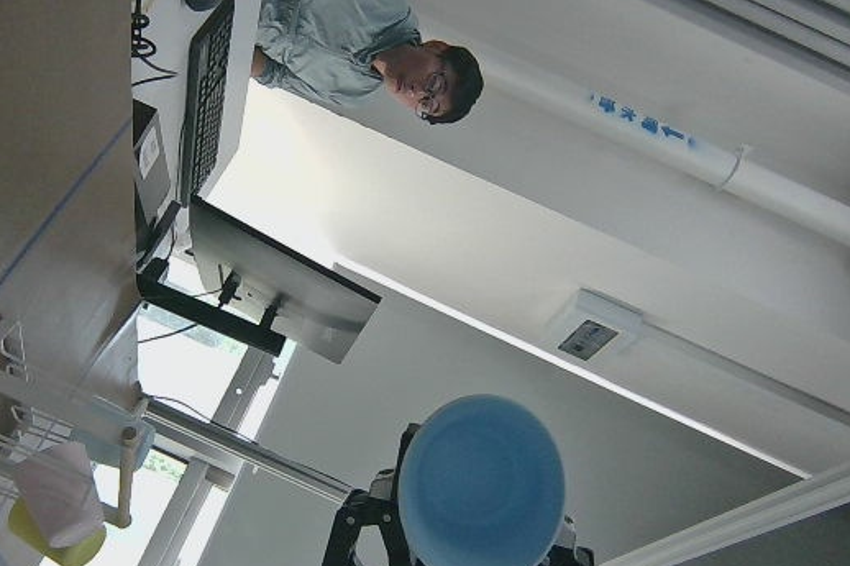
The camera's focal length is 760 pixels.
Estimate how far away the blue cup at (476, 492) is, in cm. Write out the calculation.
Real size ≈ 8.1 cm
Endpoints: (397, 492), (563, 492)
Apparent size = 563 - 397 = 166 px
Distance from the camera = focal length · real size / apparent size = 760 · 8.1 / 166 = 37.1 cm
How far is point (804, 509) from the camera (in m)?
0.93
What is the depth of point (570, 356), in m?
2.90
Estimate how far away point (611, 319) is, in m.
2.65
